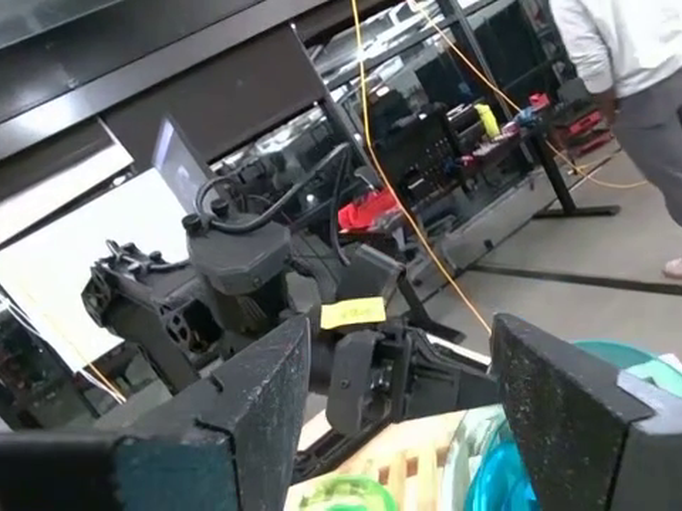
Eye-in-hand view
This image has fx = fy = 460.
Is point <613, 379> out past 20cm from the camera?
nope
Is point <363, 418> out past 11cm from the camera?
yep
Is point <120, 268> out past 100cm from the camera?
nope
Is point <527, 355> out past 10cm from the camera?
nope
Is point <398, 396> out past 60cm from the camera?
nope
